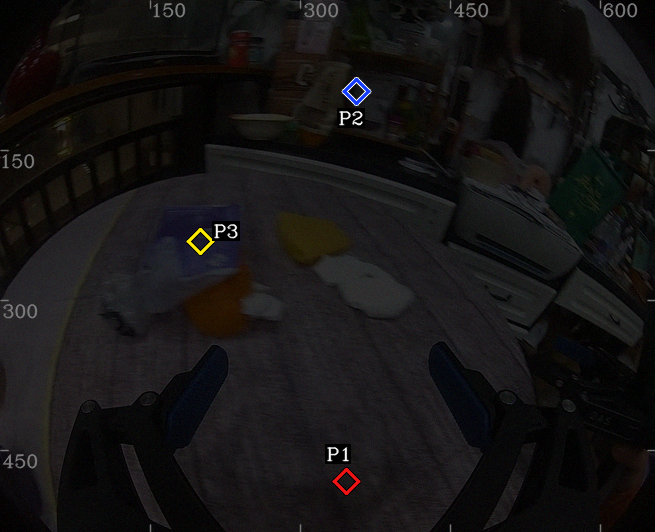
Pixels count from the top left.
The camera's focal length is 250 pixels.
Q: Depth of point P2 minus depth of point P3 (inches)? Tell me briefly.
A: Roughly 18.8 inches farther from the camera.
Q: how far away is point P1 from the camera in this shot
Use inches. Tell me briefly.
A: That's 5.0 inches.
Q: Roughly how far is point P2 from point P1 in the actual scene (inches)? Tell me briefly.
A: ~36.5 inches
